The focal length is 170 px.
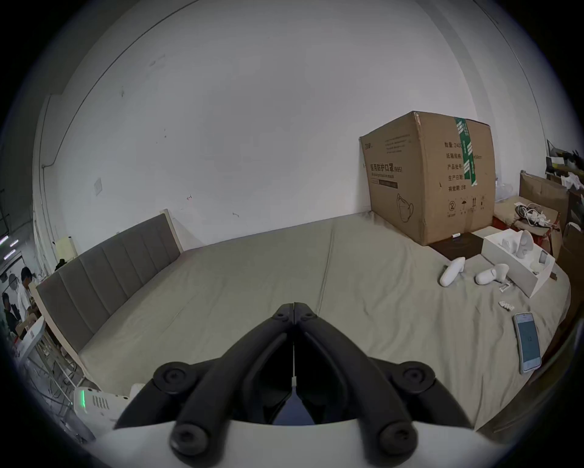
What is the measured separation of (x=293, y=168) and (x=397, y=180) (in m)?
0.63

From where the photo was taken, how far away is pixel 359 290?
1.444 ft

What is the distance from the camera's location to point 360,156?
99.2 cm

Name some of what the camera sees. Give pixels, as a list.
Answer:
- phone (526, 342)
- open white box (518, 270)

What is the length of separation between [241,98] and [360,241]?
1.14 m

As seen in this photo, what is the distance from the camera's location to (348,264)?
56.9 centimetres

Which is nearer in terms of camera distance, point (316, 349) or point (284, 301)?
point (316, 349)

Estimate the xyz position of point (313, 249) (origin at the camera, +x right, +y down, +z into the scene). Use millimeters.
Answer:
(92, 65, 752)

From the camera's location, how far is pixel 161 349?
1.089ft

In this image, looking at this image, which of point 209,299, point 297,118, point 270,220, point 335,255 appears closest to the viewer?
point 209,299

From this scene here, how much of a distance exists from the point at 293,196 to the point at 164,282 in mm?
944

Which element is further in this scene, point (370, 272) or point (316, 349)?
point (370, 272)

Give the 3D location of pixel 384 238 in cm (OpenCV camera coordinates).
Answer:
(40.0, 1.9, 68.1)

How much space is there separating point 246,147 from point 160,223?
33.29 inches

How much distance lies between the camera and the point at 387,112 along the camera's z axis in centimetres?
86.1

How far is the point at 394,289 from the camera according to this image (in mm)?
399

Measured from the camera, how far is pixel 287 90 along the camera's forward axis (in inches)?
33.72

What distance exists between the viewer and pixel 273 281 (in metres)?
0.58
